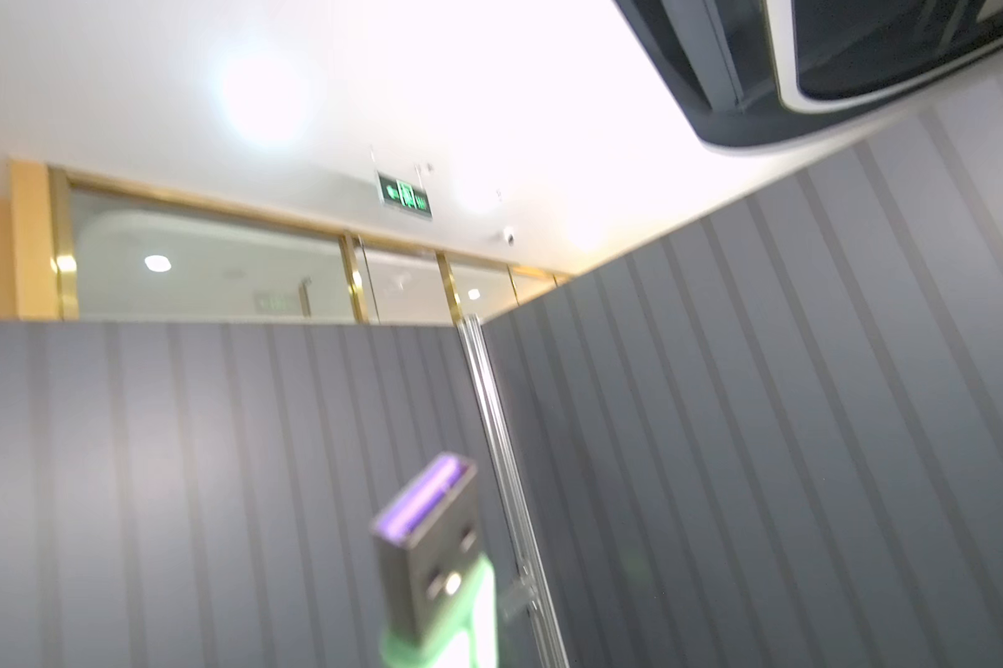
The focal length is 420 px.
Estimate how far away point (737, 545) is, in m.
0.59
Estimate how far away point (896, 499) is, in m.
0.49
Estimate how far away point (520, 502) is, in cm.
81.2
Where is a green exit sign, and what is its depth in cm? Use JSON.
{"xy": [400, 195], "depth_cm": 209.6}
